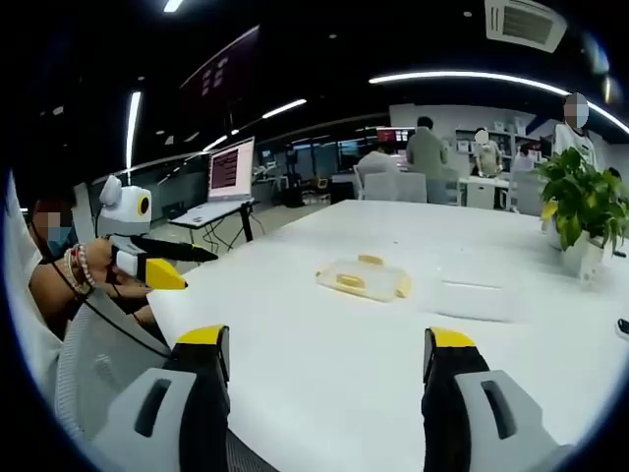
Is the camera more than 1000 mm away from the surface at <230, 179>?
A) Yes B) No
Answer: B
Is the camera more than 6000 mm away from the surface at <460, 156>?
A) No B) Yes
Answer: A
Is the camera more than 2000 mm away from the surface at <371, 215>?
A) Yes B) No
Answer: B
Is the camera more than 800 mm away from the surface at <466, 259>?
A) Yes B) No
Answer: B
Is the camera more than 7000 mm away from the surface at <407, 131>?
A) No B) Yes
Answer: A
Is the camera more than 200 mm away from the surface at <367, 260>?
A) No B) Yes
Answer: B
